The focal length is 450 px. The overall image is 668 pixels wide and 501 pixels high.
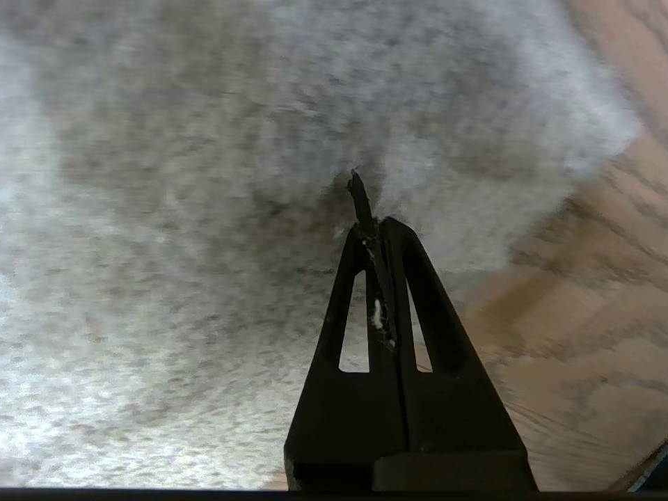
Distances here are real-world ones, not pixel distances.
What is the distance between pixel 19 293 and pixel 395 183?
0.302ft

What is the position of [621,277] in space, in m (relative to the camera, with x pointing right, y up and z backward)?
(0.119, -0.011, -0.184)

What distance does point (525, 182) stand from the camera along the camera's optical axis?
13.6cm

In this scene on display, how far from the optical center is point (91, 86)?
0.277 feet

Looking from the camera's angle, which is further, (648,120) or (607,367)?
(607,367)

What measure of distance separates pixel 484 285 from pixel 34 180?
132mm

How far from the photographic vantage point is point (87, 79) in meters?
0.08

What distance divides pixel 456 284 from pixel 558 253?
4.3cm

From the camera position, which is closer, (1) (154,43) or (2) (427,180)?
(1) (154,43)

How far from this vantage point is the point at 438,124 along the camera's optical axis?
4.49 inches

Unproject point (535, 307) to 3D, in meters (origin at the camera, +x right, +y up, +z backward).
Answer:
(0.079, -0.022, -0.175)

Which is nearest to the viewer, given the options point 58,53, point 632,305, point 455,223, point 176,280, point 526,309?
point 58,53

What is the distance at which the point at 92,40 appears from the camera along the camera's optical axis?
0.264 feet

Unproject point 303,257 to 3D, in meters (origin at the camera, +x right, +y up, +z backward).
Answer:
(-0.008, -0.002, -0.122)

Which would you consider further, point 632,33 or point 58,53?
point 632,33

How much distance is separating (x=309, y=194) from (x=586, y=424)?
226mm

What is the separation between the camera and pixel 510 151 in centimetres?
12.6

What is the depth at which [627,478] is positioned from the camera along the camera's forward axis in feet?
0.96

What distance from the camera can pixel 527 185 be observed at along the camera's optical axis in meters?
0.14

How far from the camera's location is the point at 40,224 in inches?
3.76

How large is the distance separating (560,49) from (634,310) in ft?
0.46

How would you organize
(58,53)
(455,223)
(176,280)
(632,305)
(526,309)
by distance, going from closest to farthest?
(58,53)
(176,280)
(455,223)
(526,309)
(632,305)

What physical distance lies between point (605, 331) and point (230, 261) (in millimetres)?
176
